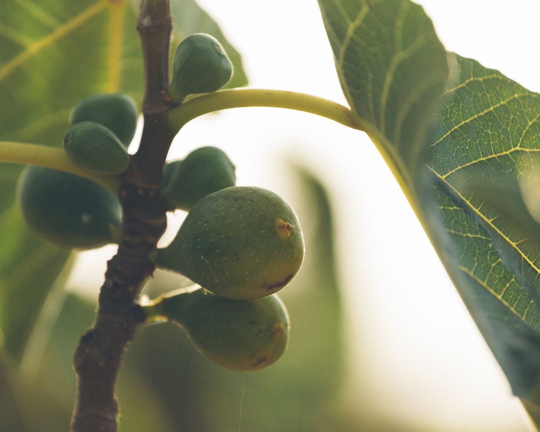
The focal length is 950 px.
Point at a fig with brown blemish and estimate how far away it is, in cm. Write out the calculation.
Location: (237, 243)
Edge pixels: (153, 256), (302, 236)
Size in pixels = √((302 − 153)² + (256 − 236)²) = 150 px
True size ≈ 5.0 cm
Depth = focal length × true size / size in pixels = 950 × 5.0 / 150 = 31.7 cm
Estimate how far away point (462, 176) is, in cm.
33.3
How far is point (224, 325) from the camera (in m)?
0.338
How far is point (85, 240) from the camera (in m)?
0.384
